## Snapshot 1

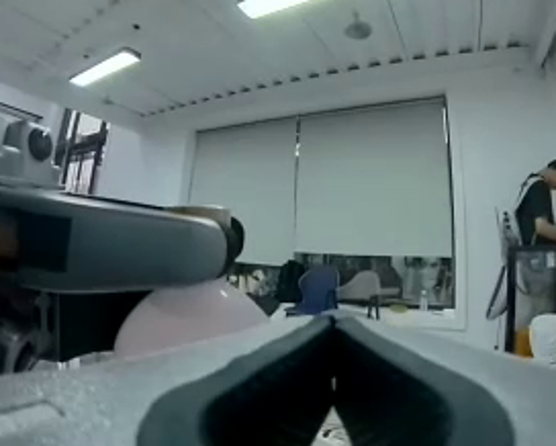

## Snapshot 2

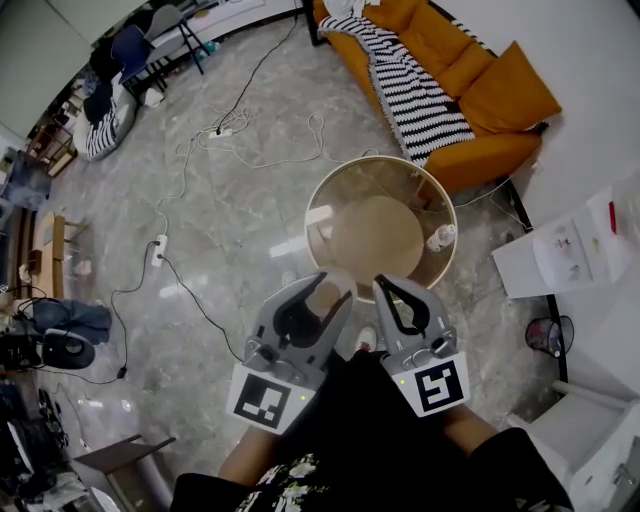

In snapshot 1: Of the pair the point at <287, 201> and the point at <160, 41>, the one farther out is the point at <287, 201>.
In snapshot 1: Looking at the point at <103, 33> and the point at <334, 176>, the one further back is the point at <334, 176>.
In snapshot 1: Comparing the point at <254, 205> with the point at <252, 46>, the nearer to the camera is the point at <252, 46>.
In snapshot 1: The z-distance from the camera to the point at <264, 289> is 4.06m.
